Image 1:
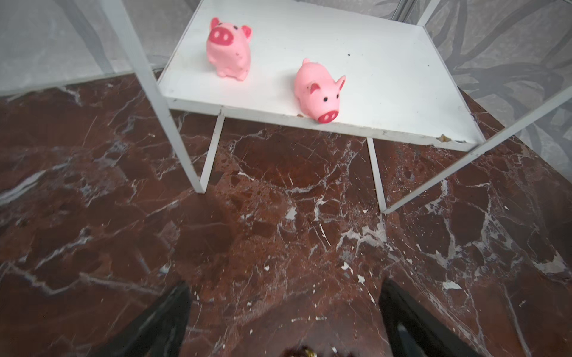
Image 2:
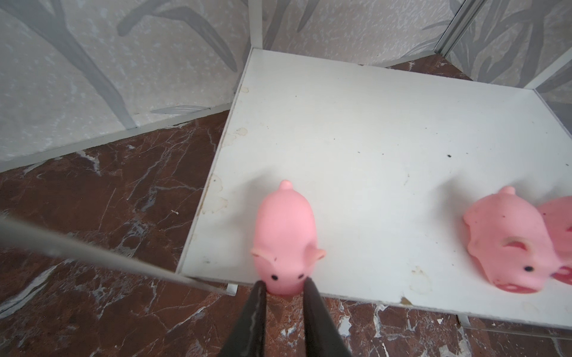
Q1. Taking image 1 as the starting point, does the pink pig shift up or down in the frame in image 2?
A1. Down.

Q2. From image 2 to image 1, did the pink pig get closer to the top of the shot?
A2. Yes.

